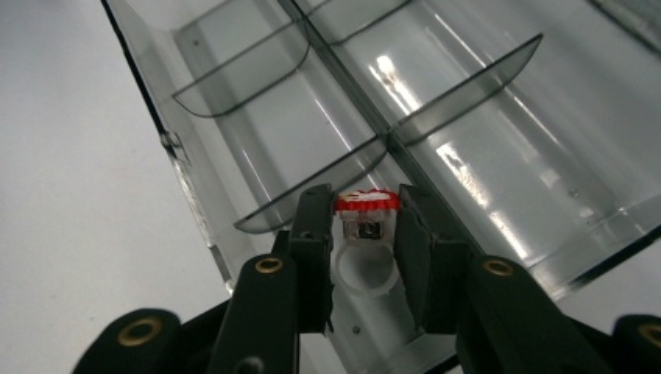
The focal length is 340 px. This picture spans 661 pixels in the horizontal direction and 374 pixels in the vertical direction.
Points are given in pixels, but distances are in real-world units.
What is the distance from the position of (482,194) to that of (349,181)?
4.9 centimetres

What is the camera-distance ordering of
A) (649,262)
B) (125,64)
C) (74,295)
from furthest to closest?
(125,64) > (74,295) > (649,262)

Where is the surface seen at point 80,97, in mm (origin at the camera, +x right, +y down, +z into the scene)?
(-129, -46, 174)

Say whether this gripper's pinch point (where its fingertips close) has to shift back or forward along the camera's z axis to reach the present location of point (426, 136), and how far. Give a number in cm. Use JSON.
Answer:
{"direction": "forward", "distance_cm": 2.0}

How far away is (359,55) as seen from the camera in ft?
0.49

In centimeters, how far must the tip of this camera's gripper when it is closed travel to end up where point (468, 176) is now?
4.6

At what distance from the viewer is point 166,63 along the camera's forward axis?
0.17 metres

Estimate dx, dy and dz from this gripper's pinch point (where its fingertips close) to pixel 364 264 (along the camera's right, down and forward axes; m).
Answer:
(0.001, 0.017, -0.010)

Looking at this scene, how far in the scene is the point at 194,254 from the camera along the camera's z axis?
13.8 centimetres

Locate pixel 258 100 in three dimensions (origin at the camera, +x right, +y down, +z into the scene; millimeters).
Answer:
(-32, -39, 151)

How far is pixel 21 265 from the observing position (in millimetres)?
152

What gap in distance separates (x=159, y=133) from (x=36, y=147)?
4.65 inches

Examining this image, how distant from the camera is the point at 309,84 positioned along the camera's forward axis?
0.487ft

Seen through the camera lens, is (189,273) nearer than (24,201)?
Yes

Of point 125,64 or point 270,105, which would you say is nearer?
point 270,105

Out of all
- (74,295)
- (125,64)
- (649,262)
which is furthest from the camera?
(125,64)

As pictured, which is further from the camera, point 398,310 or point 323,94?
point 323,94

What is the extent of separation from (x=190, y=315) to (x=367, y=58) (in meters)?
0.13

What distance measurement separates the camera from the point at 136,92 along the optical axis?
168 millimetres

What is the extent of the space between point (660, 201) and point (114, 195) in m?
0.21

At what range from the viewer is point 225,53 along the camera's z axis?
164 mm

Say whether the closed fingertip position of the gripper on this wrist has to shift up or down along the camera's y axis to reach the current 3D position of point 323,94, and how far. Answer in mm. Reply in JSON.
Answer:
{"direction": "up", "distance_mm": 46}

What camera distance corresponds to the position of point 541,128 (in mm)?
125

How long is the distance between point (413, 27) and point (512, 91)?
50mm

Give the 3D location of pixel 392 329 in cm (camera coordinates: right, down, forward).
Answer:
(2.1, 4.9, 11.6)

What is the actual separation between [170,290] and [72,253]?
0.175 ft

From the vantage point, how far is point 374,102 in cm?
14.1
